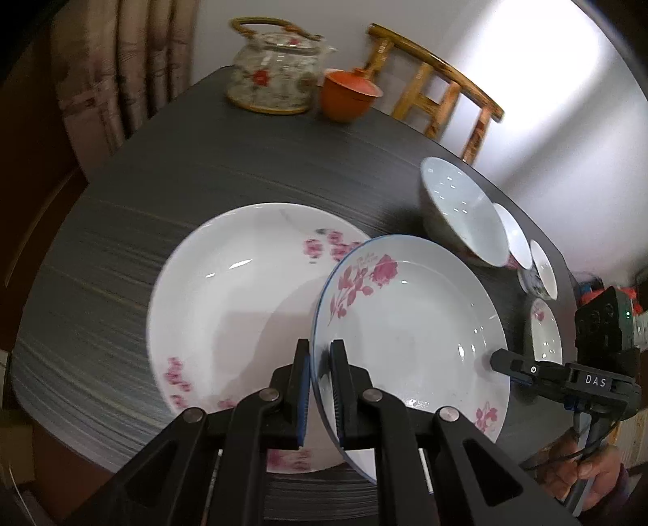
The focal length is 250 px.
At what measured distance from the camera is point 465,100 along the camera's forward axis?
0.455 meters

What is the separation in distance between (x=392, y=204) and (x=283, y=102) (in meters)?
0.200

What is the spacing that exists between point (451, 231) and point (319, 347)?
0.175 metres

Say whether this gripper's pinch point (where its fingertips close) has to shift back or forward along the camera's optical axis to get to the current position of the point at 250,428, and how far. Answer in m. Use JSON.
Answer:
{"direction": "back", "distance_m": 0.072}

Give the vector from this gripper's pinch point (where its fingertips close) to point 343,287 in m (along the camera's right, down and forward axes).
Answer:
(0.014, -0.030, 0.008)

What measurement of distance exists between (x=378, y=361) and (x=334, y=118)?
1.102 ft

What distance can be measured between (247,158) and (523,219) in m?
0.677

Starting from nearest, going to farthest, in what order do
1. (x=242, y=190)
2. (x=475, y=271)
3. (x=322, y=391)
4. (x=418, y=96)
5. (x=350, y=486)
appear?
(x=322, y=391) → (x=350, y=486) → (x=242, y=190) → (x=475, y=271) → (x=418, y=96)

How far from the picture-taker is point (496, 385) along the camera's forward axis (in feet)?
0.506

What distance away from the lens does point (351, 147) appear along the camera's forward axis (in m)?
0.304

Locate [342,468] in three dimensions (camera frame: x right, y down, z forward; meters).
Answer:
(0.017, 0.143, 0.146)

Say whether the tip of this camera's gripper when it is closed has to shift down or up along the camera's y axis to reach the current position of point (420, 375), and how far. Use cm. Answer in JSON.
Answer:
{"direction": "down", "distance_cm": 3.4}

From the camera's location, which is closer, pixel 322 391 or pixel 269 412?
pixel 269 412

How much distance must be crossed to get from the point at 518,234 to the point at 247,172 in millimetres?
420

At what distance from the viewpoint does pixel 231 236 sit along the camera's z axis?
160 millimetres

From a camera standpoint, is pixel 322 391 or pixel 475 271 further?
pixel 475 271

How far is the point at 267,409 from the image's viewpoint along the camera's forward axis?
0.068 m

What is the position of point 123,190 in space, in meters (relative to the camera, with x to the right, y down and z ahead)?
(-0.187, -0.084, 0.171)

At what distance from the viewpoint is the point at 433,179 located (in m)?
0.268

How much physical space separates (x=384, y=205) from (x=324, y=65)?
0.760 feet

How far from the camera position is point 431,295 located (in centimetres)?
18.0

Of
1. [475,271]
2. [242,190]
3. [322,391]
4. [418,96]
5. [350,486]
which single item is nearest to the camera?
[322,391]

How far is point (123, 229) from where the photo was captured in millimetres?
159

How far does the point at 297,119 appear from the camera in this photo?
29.4 cm

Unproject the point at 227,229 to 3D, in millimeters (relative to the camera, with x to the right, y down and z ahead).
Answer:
(-62, -33, 157)

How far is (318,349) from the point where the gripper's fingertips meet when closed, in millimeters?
21

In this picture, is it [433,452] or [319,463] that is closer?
[433,452]
